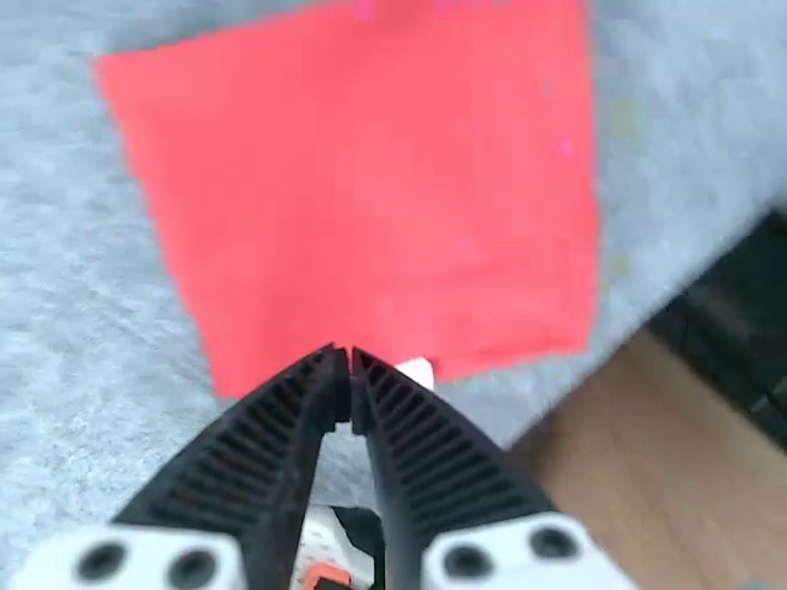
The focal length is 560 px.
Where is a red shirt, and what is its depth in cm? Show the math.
Position in the image: (370, 183)
Endpoints: (152, 210), (594, 173)
Size in pixels = √((594 − 152)² + (210 − 173)²) = 444 px
Actual size ≈ 18.2 cm
Depth = focal length × actual size ÷ size in pixels = 560 × 18.2 ÷ 444 = 23.0 cm
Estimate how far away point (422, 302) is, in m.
0.243
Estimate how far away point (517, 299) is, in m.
0.245
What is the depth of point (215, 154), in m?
0.222
